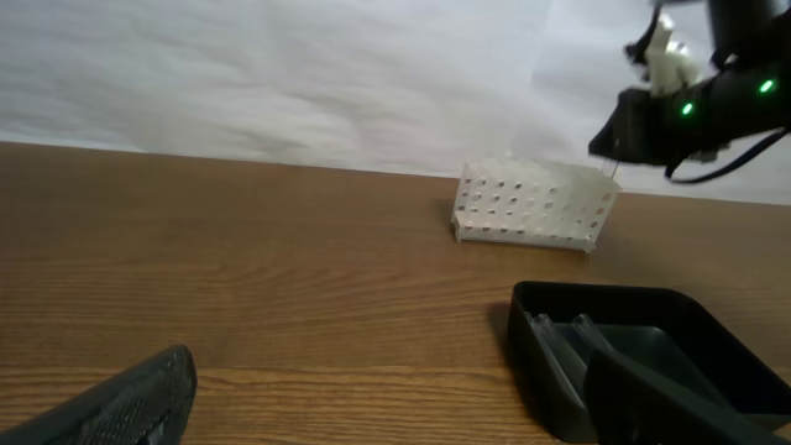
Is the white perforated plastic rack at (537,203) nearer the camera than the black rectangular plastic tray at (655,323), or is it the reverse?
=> black rectangular plastic tray
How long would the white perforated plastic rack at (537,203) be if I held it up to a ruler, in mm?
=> 195
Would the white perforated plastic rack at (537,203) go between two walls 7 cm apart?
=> no
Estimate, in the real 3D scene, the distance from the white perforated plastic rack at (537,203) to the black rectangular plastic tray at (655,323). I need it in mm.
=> 174
